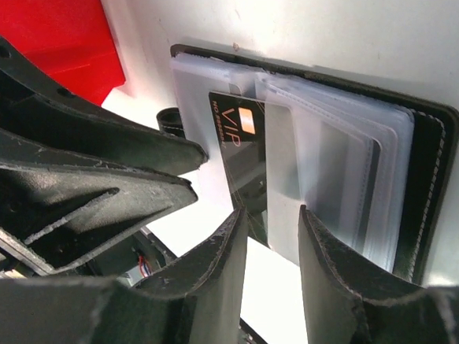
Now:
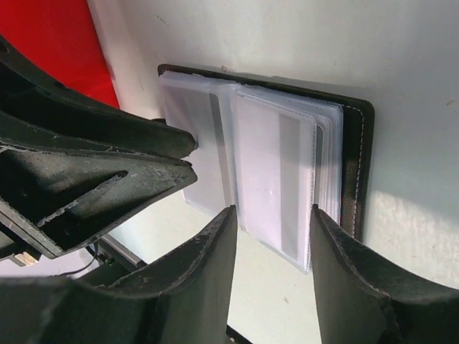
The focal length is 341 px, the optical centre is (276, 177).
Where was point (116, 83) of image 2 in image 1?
[120, 51]
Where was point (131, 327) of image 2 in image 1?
on the gripper
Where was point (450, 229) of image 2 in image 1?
out of view
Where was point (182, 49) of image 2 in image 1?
[197, 22]
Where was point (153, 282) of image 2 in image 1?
on the gripper
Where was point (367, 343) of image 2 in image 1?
on the gripper
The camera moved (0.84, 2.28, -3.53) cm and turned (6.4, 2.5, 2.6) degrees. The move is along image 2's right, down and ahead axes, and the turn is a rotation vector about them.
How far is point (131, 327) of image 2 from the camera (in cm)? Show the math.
Match in image 1: it moves with the camera, so can't triangulate
Depth by eye ≈ 4.7 cm
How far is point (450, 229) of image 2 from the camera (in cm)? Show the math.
Match in image 1: out of view, so can't triangulate
Depth by eye ≈ 13.4 cm
